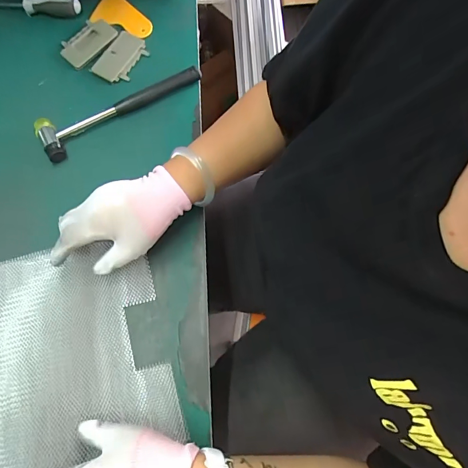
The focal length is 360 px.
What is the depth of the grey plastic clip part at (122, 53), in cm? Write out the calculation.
Edges: (137, 37), (105, 80)
Actual size ≈ 8.1 cm
Apparent size = √((137 - 105)² + (80 - 37)²) = 54 px
Distance from the camera = focal length × actual size / apparent size = 360 × 8.1 / 54 = 54.0 cm
